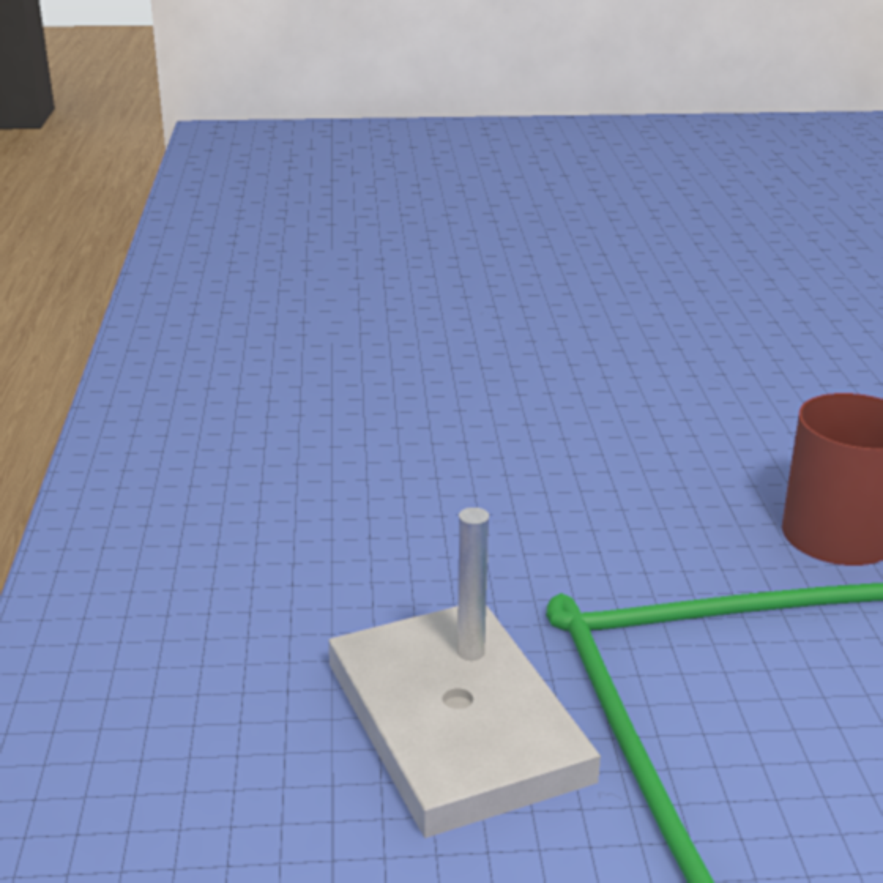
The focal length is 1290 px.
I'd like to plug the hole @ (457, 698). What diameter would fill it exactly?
about 1.0 cm

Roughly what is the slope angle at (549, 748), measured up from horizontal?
about 0°

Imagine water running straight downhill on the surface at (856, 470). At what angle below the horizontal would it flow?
about 90°

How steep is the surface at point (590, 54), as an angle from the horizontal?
about 90°

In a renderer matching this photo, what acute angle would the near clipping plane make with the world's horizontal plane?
about 60°

